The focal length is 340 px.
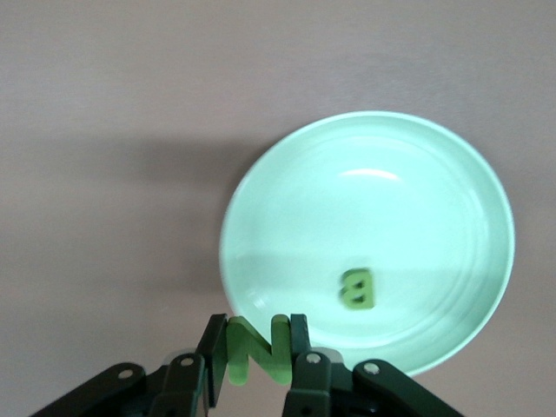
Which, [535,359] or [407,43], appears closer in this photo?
[407,43]

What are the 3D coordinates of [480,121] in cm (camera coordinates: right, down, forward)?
(13.8, -6.1, 22.9)

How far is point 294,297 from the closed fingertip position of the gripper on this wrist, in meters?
0.097

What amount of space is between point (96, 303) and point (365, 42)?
0.938 feet

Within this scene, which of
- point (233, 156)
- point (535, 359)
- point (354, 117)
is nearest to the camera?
point (354, 117)

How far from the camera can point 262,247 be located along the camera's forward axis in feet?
0.821

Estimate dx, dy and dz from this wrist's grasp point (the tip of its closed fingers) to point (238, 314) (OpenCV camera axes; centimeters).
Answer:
(-2.0, 1.6, 8.1)

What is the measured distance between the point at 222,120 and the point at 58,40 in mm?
126

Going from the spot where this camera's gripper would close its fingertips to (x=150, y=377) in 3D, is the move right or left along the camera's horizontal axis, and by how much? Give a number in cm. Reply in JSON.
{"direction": "left", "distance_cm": 3.4}

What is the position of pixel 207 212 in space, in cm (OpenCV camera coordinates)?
(-5.5, 0.2, 25.3)

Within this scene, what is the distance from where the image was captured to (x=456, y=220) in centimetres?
23.9

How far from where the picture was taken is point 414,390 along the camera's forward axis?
0.320 ft

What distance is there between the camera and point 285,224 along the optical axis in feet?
0.814

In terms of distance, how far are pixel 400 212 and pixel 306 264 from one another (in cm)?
7.8

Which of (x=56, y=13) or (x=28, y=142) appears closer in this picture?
(x=56, y=13)

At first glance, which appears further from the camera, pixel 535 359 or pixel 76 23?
pixel 535 359

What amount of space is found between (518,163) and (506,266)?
0.238ft

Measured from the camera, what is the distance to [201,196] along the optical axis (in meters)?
0.251

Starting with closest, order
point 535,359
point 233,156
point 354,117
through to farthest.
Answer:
point 354,117 → point 233,156 → point 535,359

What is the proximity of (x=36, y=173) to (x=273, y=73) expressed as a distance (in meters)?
0.193

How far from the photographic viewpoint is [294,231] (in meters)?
0.249

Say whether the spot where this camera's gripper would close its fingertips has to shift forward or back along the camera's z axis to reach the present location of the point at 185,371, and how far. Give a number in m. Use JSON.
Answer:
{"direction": "back", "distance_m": 0.054}

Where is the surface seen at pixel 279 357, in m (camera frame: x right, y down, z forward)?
(0.000, 0.063, 0.143)

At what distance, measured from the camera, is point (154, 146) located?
9.62 inches

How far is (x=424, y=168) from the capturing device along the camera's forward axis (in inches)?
9.18

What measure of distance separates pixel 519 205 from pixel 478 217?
36 mm

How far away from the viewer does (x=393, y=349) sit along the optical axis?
0.254 metres
